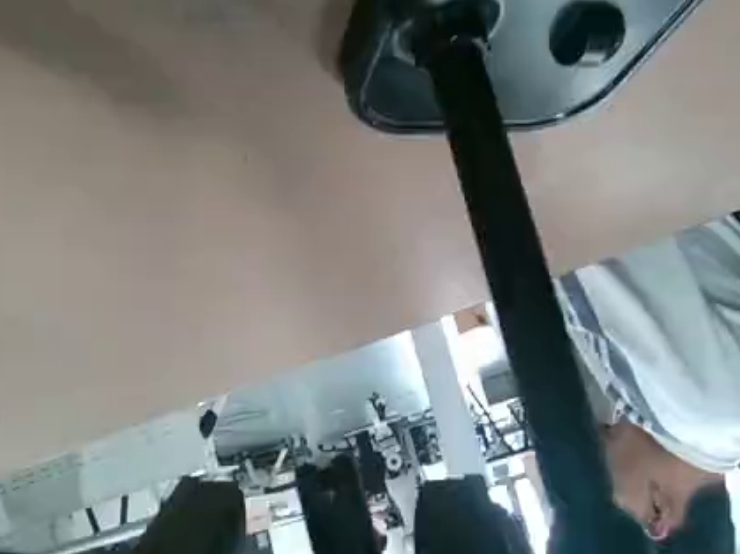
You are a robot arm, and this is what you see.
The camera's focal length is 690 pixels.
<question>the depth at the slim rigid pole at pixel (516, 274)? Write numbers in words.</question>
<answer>twenty centimetres</answer>
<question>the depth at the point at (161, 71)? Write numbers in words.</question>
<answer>twenty-four centimetres</answer>
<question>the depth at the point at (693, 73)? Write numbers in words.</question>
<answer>thirty-three centimetres</answer>
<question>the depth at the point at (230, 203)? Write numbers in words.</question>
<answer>thirty-four centimetres</answer>
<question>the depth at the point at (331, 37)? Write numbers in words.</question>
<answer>twenty-four centimetres</answer>
